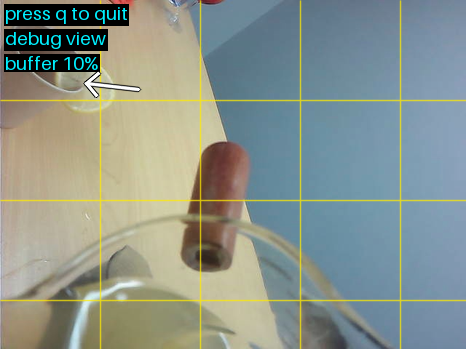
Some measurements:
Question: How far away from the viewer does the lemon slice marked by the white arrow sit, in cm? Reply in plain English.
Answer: The lemon slice marked by the white arrow sits about 33 centimeters away.

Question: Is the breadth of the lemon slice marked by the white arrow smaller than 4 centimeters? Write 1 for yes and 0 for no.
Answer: 0

